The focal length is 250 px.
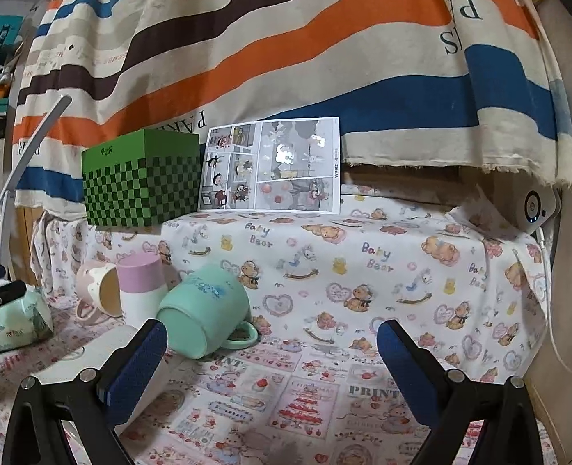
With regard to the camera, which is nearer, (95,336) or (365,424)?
(365,424)

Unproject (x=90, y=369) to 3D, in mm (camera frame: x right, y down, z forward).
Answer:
(-68, 47, 58)

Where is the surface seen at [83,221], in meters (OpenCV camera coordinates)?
(-0.409, -0.031, 0.390)

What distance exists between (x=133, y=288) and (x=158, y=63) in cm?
37.3

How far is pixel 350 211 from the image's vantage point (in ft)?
1.18

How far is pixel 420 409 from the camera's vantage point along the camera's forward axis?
61mm

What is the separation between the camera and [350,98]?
1.071 feet

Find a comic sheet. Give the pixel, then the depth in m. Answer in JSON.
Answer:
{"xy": [273, 164], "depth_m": 0.386}

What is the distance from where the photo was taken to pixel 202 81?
0.40 m

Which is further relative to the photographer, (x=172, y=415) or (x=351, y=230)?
(x=351, y=230)

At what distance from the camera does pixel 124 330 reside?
0.18 metres

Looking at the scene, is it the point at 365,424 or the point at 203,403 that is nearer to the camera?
the point at 365,424

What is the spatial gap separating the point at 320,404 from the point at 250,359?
4.05 inches

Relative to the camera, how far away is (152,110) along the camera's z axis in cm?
38.4

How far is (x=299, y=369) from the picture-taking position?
9.91 inches

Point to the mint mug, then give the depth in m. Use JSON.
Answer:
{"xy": [207, 311], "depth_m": 0.244}

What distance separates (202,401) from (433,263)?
10.85 inches

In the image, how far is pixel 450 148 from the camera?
0.24m

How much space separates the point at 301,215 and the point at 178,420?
0.29m
